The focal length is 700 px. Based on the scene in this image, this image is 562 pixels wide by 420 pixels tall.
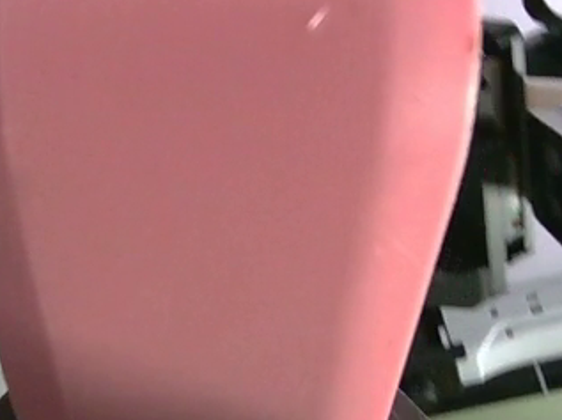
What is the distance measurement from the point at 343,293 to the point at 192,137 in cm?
1.8

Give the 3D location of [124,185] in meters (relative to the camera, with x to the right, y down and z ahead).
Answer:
(-0.011, -0.002, 0.050)

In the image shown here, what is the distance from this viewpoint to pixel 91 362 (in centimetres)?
5.8

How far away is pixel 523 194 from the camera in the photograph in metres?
0.277

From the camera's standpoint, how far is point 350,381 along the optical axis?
6.3 cm

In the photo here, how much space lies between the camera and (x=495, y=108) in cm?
27.6

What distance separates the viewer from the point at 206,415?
6.3cm

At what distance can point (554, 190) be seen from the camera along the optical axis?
0.243 meters

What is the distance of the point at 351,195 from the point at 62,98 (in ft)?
0.072

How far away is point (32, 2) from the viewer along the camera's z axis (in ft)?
0.143

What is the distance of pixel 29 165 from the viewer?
0.048 metres

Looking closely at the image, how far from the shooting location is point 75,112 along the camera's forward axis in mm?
47

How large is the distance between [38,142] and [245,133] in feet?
0.048

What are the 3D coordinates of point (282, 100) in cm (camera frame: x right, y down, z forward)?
(0.0, -0.8, 4.8)

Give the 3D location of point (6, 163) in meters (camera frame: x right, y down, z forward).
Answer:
(-0.020, -0.003, 0.048)

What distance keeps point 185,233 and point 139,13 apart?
0.017 m
